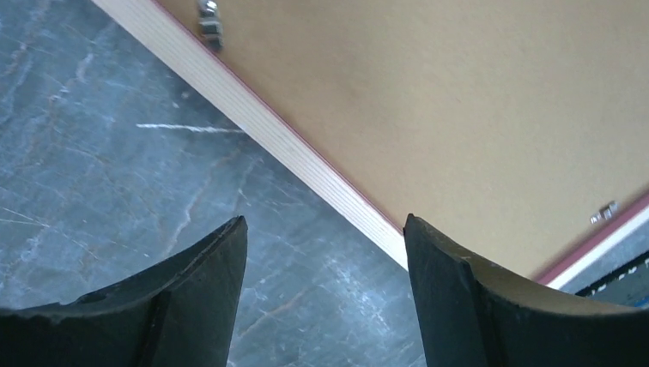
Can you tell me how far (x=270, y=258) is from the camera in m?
0.240

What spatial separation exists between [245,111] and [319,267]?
0.124 m

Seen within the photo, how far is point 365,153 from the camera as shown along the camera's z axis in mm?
212

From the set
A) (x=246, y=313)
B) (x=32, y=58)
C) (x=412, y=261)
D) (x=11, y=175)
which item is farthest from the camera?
(x=246, y=313)

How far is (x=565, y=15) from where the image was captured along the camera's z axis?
19.8 cm

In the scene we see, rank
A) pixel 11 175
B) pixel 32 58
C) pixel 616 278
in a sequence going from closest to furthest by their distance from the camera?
pixel 32 58
pixel 11 175
pixel 616 278

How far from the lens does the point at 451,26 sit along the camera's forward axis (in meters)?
0.185

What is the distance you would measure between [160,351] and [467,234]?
0.760 feet

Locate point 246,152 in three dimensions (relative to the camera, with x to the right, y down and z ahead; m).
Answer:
(-0.042, -0.017, 0.202)

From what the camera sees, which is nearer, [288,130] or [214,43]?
[214,43]

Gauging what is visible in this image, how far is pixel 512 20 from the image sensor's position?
0.628 feet

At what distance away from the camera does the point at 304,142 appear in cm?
19.9

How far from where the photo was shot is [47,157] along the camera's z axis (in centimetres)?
18.0

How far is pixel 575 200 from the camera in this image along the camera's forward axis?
0.890ft

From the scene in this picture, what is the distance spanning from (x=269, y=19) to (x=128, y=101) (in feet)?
0.253

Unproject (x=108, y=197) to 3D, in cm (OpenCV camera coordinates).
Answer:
(-11.3, 0.7, 19.6)

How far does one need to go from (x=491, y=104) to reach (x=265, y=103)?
0.130 metres

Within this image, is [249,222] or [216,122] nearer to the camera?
[216,122]

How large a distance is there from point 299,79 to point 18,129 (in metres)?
0.131

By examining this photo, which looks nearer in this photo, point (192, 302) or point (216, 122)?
point (192, 302)

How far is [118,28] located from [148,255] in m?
0.124

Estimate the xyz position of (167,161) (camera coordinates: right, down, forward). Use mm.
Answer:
(-81, -11, 195)

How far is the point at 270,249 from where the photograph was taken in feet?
0.777
